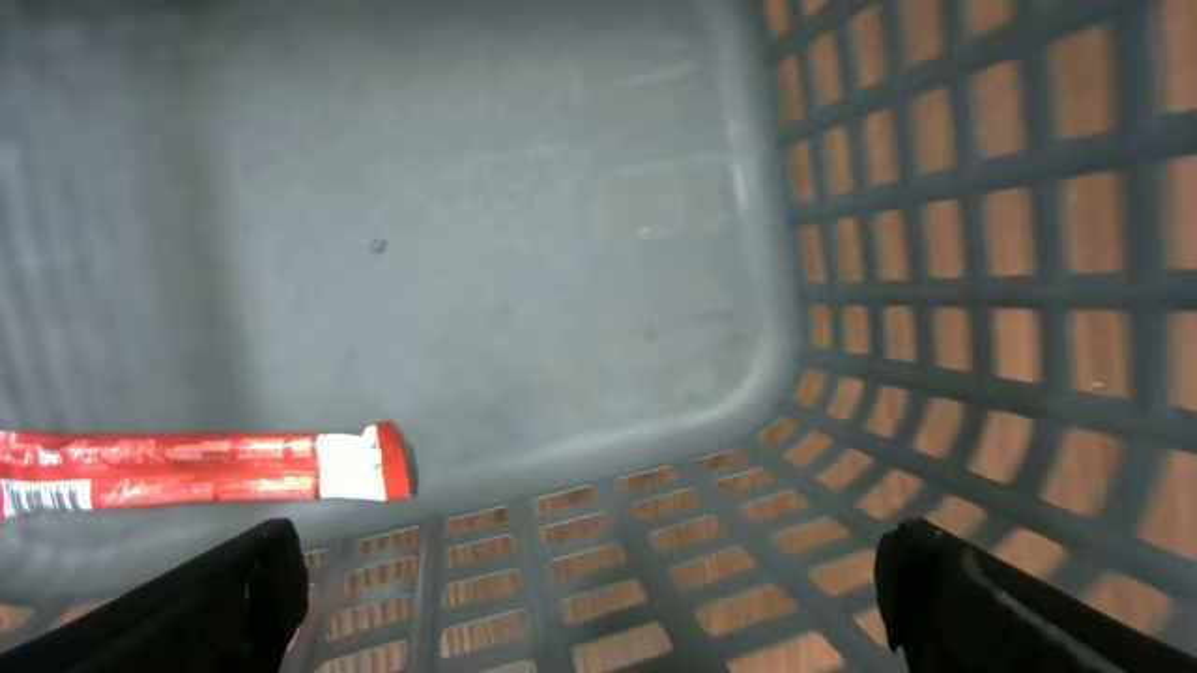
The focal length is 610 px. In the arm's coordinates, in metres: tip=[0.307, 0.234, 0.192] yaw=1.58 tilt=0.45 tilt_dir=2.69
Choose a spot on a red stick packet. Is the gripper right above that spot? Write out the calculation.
Red stick packet: at (187, 468)
Spot straight below the gripper: (515, 391)
Gap right in the picture: about -0.128 m
Gap up in the picture: about -0.027 m
Picture right, in the arm's axes = (cos(yaw), sin(yaw)) = (cos(1.58), sin(1.58)) = (-0.009, 1.000)
Picture up, in the arm's axes = (-sin(yaw), cos(yaw)) = (-1.000, -0.009)
Move = gap right * picture right + gap up * picture up = -0.128 * (-0.009, 1.000) + (-0.027) * (-1.000, -0.009) = (0.028, -0.128) m
Goal = tip + move = (0.307, 0.234) + (0.028, -0.128) = (0.335, 0.106) m
Length of the move = sqrt(0.028^2 + (-0.128)^2) = 0.131 m
Lined up (within 0.02 m)? 0.131 >= 0.02, so no
